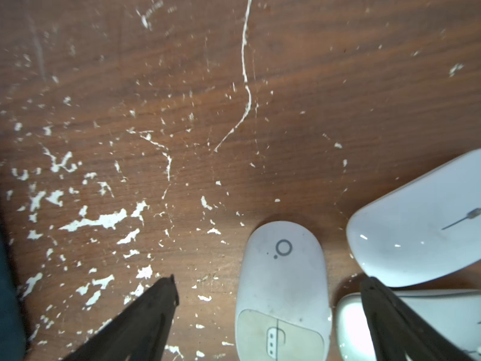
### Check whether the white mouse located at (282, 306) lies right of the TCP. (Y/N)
Y

